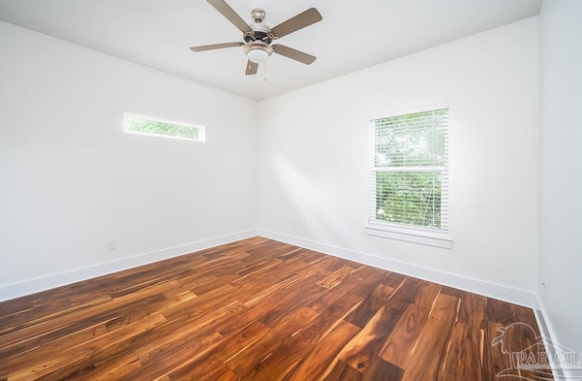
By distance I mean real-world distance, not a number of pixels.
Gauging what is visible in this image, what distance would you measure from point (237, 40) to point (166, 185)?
7.53 ft

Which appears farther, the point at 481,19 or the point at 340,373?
the point at 481,19

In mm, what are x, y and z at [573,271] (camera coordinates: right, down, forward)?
(1559, 446, 1263)

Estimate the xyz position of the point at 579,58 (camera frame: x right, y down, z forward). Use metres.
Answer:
(1.53, -0.70, 1.19)

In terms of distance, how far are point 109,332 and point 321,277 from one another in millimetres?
2105

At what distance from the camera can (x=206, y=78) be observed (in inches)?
139

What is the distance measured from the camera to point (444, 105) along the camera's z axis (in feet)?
8.46

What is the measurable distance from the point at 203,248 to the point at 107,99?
100 inches

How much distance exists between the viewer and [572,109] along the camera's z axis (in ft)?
4.25

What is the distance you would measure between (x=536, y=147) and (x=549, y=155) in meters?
0.49

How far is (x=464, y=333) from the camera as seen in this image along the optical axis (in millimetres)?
1860

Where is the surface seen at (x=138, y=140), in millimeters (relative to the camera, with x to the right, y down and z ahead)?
(-2148, -716, 3178)

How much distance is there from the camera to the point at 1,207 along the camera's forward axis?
2.31 metres

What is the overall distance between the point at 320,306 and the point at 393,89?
277cm

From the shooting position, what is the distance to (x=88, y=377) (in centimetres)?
144

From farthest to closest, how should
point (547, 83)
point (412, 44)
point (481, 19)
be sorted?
point (412, 44) > point (481, 19) > point (547, 83)

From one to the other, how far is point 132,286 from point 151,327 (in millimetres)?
960

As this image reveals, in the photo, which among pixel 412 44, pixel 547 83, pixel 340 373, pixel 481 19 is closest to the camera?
pixel 340 373

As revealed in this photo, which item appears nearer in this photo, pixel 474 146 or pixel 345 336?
pixel 345 336

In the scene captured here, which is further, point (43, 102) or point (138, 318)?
point (43, 102)

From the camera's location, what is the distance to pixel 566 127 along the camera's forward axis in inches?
55.5

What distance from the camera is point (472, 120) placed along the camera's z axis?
243cm

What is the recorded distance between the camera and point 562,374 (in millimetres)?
1365
